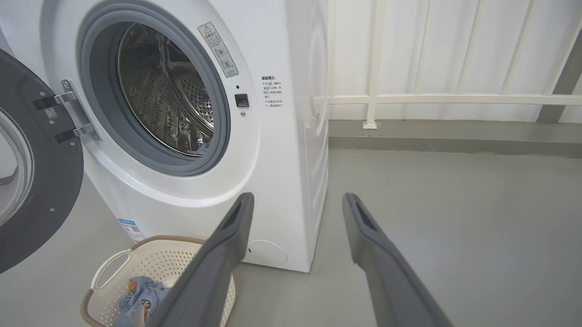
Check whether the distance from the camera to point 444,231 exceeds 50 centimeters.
yes
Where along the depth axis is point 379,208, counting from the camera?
about 76.0 centimeters
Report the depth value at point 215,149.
about 43.5 centimeters
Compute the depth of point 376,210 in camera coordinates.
about 75.3 centimeters
